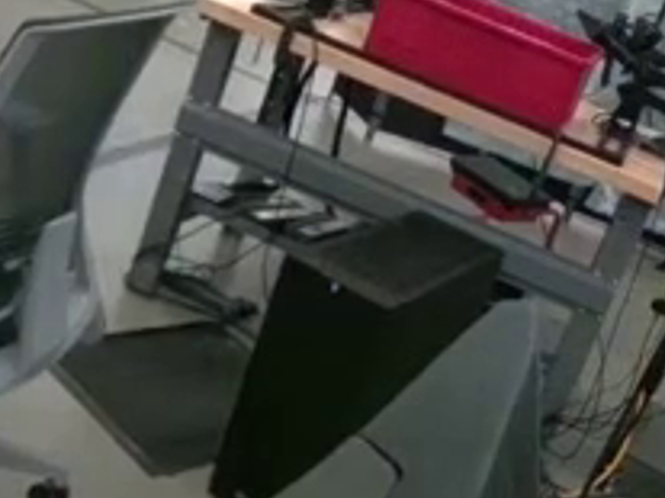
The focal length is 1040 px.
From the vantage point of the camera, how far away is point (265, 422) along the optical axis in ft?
7.11

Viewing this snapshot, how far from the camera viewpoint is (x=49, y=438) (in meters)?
2.29

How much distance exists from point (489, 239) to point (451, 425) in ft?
8.47

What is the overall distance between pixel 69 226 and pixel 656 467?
1704mm

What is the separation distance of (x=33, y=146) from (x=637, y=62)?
179.8 cm

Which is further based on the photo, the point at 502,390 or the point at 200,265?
the point at 200,265

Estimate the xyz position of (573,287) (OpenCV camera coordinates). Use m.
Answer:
(0.612, 0.098, 2.575)

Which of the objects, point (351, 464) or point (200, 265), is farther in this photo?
point (200, 265)

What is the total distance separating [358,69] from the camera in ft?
8.21

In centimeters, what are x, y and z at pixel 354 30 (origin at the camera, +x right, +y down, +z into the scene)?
(6.5, -56.8, 269.3)

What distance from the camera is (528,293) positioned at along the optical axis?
103.28 inches

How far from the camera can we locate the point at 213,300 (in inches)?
118.74

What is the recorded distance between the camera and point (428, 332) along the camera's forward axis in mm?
2217

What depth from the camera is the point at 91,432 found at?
2355 millimetres

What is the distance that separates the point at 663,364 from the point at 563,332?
299 mm

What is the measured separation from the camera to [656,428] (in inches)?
113.84

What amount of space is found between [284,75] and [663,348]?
4.338 ft

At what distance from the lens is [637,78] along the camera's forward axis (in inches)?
109.37

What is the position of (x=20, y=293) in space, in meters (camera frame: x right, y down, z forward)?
(-0.472, 0.065, 1.744)

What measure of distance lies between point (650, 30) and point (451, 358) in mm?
2964
